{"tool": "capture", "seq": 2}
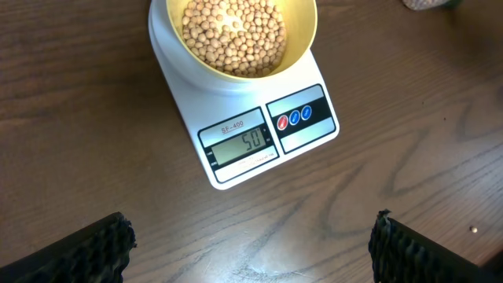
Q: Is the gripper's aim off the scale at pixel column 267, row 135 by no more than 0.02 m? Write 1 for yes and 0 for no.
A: 0
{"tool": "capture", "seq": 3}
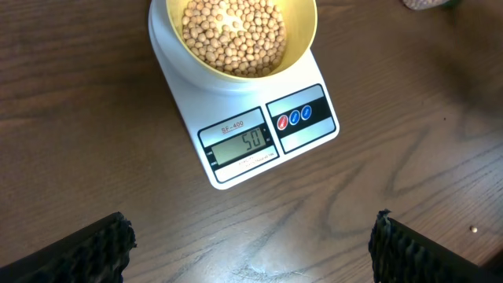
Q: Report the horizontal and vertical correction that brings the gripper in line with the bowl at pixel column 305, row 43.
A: Depth aside, aligning with the bowl at pixel column 305, row 43 needs a move of 0.043 m to the right and 0.052 m up.
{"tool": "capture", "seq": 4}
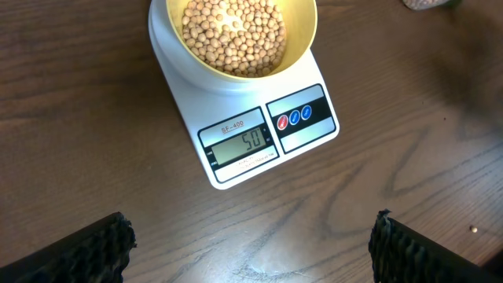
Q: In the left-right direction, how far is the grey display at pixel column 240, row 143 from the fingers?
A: The sideways correction needed to align the end effector with the grey display at pixel column 240, row 143 is 0.013 m to the left.
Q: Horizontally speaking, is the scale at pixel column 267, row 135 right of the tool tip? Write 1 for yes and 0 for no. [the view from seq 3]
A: 1
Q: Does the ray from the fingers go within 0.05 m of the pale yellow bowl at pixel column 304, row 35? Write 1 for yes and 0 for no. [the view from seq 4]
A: 0
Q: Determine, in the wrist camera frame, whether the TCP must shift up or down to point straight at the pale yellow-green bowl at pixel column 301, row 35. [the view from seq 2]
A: In image space, the end effector points at the pale yellow-green bowl at pixel column 301, row 35 after moving up.
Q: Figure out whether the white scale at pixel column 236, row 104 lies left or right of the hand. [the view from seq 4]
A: To reach the white scale at pixel column 236, row 104, the hand has to go left.
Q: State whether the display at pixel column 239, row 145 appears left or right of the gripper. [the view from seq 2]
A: Relative to the gripper, the display at pixel column 239, row 145 is on the left.
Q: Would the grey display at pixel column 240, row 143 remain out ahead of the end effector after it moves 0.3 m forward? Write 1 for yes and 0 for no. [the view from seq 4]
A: 0
